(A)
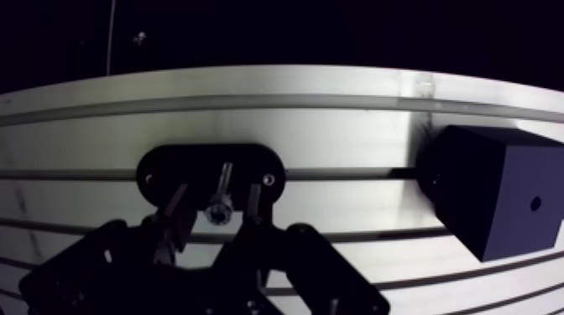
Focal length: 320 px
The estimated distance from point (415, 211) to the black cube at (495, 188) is 0.08m.
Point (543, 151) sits 0.14m from the camera.
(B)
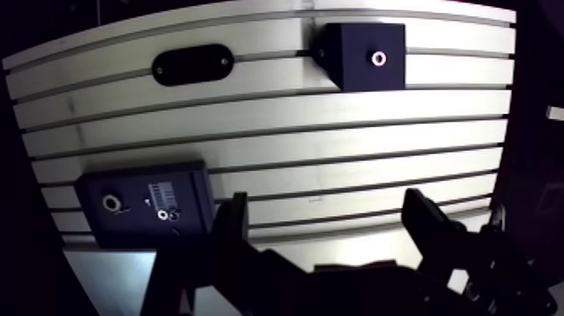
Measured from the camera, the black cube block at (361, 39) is 0.31m away.
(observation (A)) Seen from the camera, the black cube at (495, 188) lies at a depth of 0.15m.
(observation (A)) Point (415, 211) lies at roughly 0.23m from the camera.
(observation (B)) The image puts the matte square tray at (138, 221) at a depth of 0.47m.
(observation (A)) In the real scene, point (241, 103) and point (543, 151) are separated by 0.20m, point to point.
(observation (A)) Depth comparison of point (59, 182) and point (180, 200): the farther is point (59, 182).
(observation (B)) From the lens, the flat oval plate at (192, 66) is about 0.37m away.
